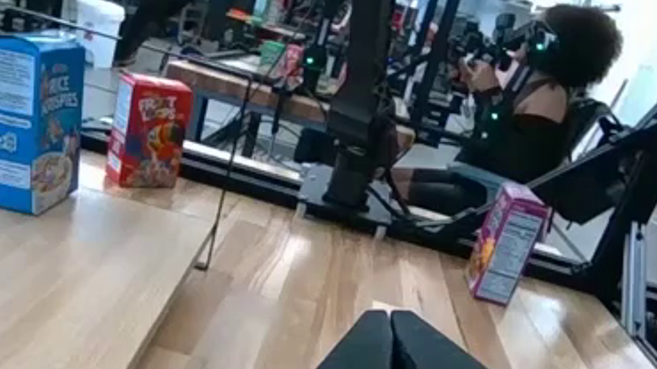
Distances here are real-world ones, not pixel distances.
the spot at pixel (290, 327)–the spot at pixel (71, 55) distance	26.8 centimetres
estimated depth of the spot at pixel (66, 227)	43.3 centimetres
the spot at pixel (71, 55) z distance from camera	44.0 centimetres
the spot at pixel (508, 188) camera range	63.8 centimetres
